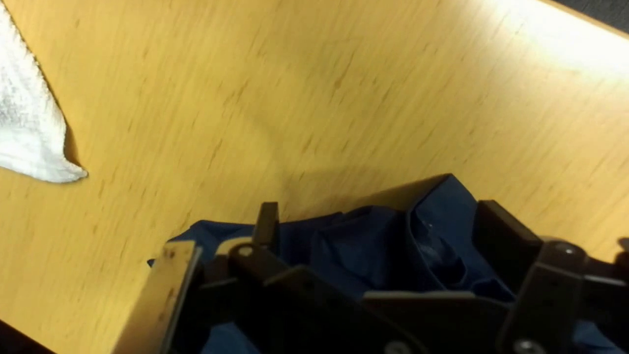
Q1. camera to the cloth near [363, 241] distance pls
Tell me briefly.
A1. Approximately 23.8 cm.

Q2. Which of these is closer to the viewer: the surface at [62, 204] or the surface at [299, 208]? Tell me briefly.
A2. That would be the surface at [299, 208].

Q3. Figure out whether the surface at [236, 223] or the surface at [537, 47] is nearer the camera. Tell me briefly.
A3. The surface at [537, 47].

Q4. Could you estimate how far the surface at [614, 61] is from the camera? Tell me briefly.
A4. Somewhere near 20.9 cm.

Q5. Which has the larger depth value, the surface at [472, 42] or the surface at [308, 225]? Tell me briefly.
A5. The surface at [308, 225], by depth.

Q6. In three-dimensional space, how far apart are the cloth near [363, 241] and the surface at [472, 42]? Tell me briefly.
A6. It's about 14.1 cm.

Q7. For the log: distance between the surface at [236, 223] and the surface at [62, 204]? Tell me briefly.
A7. About 16.3 cm, straight-line.

